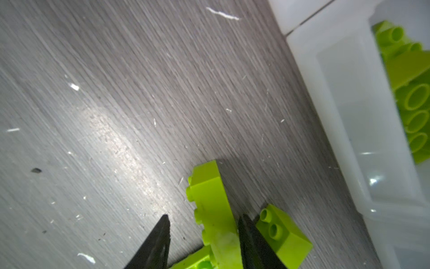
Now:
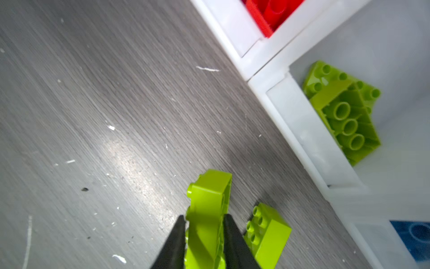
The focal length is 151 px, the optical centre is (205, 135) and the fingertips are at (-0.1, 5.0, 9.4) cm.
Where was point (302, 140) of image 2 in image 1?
[351, 133]
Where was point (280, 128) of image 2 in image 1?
[321, 112]
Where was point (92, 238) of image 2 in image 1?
[49, 232]
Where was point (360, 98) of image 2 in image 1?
out of view
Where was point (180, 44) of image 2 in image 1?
out of view
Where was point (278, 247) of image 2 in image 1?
[294, 264]
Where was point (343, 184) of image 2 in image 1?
[396, 199]
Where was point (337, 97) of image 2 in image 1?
[420, 75]
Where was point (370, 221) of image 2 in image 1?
[415, 248]
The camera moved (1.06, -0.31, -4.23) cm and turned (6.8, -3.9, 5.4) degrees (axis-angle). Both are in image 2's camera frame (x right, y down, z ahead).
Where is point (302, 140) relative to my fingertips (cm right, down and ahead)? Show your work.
In image 1: (351, 133)
Lens distortion: small
With the camera's turn undone = (351, 133) rotated by (-6.8, 3.9, -5.4) degrees = (372, 136)
Shift in x = 372 - 302 = 70 px
Pixels from centre = 372 - 205 = 167 px
Depth = (focal length * move right - pixels from centre * move ahead) / shift = (151 * 1.06 - 167 * (-4.23)) / 70 = (160.06 - (-706.41)) / 70 = 866.47 / 70 = 12.4 cm
Right of the camera = (x - centre x) * depth / focal length = (302 - 205) * 12.4 / 151 = 8.0 cm
Down from the camera = (y - centre y) * depth / focal length = (140 - 135) * 12.4 / 151 = 0.4 cm
Offset = (right, down, depth) - fingertips = (8.0, 0.4, 12.4) - (-0.1, 5.0, 9.4) = (8.1, -4.6, 3.0) cm
Between the fingers? no
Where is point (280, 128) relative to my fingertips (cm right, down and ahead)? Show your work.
In image 1: (321, 112)
Lens distortion: small
With the camera's turn undone = (321, 112) rotated by (-6.8, 3.9, -5.4) degrees = (334, 118)
Shift in x = 334 - 280 = 54 px
Pixels from centre = 334 - 205 = 129 px
Depth = (focal length * move right - pixels from centre * move ahead) / shift = (151 * 1.06 - 129 * (-4.23)) / 54 = (160.06 - (-545.67)) / 54 = 705.73 / 54 = 13.1 cm
Right of the camera = (x - centre x) * depth / focal length = (280 - 205) * 13.1 / 151 = 6.5 cm
Down from the camera = (y - centre y) * depth / focal length = (128 - 135) * 13.1 / 151 = -0.6 cm
Offset = (right, down, depth) - fingertips = (6.5, -0.6, 13.1) - (-0.1, 5.0, 9.4) = (6.6, -5.6, 3.7) cm
Between the fingers? no
